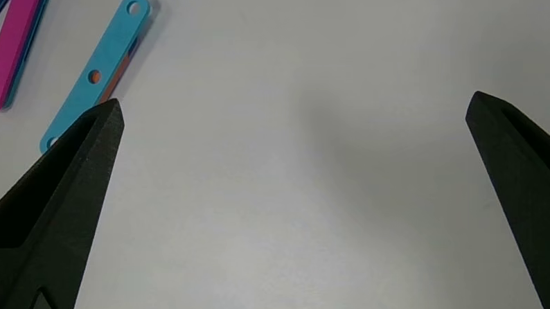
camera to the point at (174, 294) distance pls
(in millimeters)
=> About 264 millimeters.
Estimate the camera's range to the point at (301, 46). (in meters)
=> Roughly 0.261 meters from the viewpoint.
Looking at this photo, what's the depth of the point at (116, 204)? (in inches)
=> The point at (116, 204) sits about 11.0 inches away.
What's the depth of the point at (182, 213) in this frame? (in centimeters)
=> It's 26.8 centimeters away.
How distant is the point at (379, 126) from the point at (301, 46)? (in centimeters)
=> ~6.5 centimeters
